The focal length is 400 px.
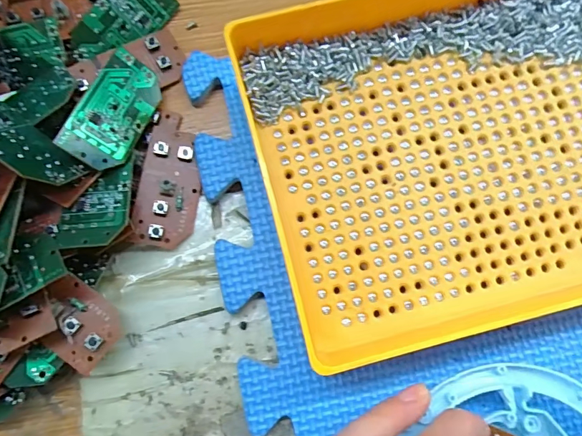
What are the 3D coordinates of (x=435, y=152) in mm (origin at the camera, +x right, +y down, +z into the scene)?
(67, -30, 187)

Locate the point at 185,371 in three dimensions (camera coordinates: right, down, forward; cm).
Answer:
(-5.0, 7.3, 18.8)

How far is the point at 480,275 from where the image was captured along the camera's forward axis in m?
0.18

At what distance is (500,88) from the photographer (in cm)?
19.5

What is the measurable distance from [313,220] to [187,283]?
0.227ft

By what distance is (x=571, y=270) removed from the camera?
17.8 centimetres

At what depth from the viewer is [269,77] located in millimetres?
188

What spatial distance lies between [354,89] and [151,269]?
13.2cm

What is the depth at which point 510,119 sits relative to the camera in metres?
0.19

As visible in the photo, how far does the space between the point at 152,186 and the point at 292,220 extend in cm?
7.3

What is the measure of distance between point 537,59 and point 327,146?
0.11m

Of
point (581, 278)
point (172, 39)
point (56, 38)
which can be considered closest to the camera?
point (581, 278)

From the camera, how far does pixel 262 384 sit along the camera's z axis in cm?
17.9

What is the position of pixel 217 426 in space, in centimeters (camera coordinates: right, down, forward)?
(-3.4, 9.6, 18.3)

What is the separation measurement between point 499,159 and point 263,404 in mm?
155

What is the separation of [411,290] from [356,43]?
118mm

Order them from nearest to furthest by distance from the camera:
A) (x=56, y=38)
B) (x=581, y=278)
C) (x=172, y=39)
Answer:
(x=581, y=278) → (x=56, y=38) → (x=172, y=39)

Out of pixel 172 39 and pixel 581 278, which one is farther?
pixel 172 39

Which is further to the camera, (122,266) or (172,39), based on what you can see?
(172,39)

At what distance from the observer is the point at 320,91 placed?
0.635 ft

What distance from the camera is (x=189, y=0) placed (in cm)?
22.6

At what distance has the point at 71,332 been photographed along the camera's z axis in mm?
172
